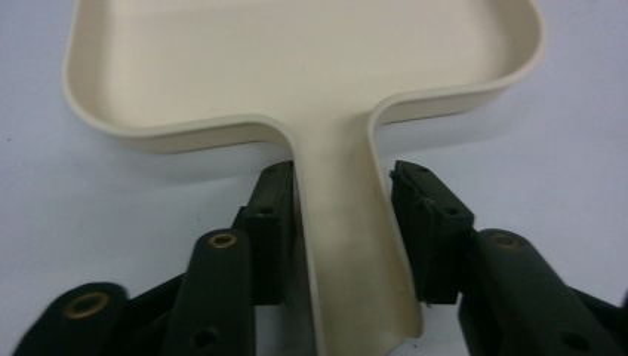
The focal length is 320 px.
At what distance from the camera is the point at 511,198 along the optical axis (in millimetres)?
114

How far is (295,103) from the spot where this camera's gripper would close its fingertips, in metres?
0.039

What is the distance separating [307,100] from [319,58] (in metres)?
0.023

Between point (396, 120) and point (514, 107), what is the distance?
50mm

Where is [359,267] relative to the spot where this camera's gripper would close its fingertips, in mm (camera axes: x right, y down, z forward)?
(3, 18, -21)

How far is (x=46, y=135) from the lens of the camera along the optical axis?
0.415 ft

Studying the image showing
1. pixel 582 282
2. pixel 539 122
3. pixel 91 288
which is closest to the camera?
pixel 91 288

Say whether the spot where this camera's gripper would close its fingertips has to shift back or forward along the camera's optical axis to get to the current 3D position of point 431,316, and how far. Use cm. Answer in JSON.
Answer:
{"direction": "back", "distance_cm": 1.9}

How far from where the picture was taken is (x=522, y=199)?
11.4 cm

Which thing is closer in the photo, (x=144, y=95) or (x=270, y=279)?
(x=270, y=279)

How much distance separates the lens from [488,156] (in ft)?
0.393

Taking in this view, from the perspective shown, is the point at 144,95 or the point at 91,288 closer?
the point at 91,288

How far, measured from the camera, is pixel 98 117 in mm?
115

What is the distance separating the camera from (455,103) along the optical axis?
0.104 m

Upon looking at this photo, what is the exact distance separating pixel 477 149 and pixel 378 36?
0.062 m

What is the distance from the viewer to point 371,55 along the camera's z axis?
0.130 m

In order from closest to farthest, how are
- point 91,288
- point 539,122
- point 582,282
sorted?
point 91,288, point 582,282, point 539,122

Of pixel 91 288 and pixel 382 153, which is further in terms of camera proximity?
pixel 382 153

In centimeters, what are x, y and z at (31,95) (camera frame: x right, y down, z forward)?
(-11.8, -3.5, 13.4)

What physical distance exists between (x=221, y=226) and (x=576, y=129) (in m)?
0.139

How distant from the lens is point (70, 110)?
0.131 m

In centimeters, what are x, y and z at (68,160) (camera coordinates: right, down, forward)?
(-9.4, -0.7, 12.2)

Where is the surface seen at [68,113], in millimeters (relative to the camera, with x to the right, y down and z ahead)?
(-100, -27, 130)

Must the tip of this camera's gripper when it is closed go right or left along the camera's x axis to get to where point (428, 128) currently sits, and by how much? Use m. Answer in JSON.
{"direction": "right", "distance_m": 0.035}

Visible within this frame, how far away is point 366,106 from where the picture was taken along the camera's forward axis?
119mm

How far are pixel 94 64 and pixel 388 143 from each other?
117mm
